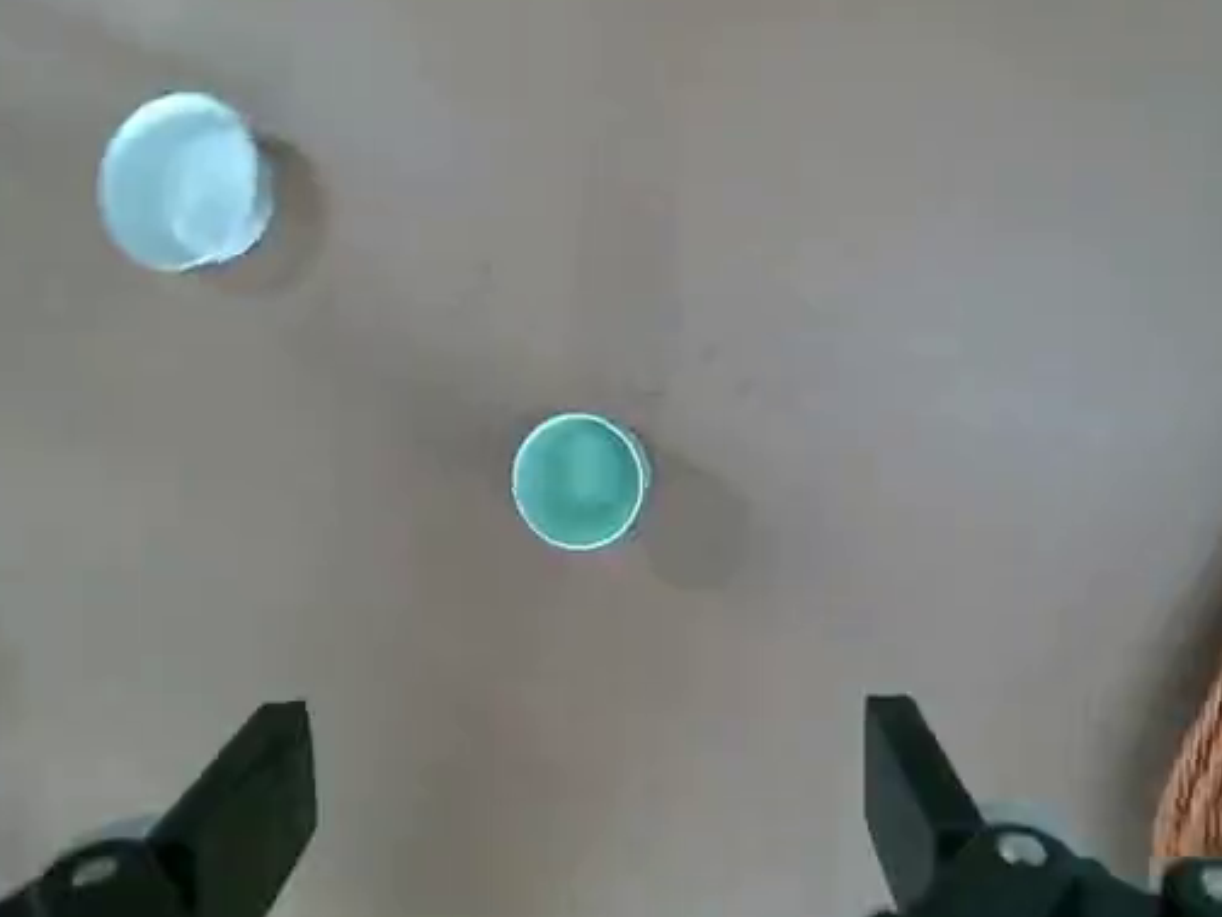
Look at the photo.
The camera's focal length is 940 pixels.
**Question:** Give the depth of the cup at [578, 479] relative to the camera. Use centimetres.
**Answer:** 59.9cm.

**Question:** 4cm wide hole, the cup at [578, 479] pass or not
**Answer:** No.

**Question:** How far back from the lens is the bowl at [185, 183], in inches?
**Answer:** 26.3in.

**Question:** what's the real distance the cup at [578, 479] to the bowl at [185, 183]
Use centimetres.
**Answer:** 35.9cm.

